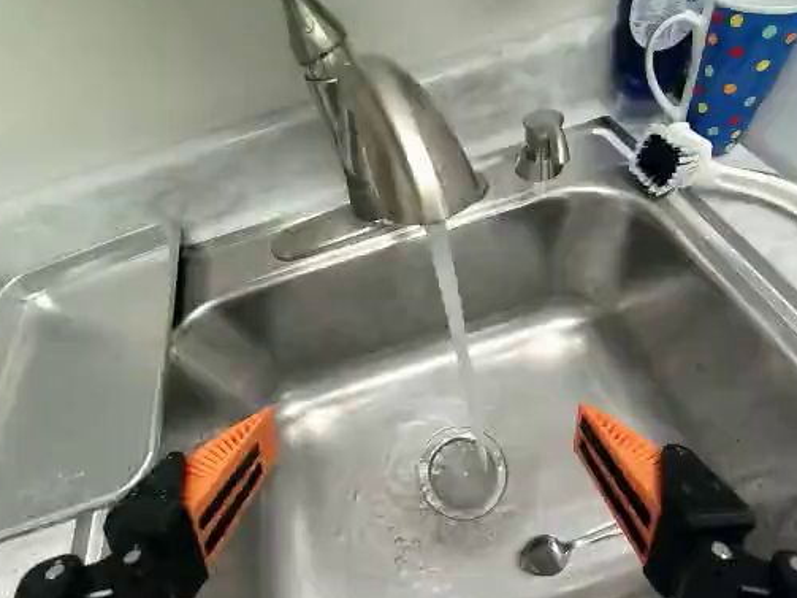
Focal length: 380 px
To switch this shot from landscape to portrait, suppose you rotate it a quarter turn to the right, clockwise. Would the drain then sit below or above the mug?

above

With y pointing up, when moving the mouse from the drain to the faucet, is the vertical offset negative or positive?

positive

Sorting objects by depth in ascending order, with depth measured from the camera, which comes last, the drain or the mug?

the drain

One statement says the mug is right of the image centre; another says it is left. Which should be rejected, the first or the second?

the second

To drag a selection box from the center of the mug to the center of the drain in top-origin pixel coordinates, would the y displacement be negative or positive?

positive

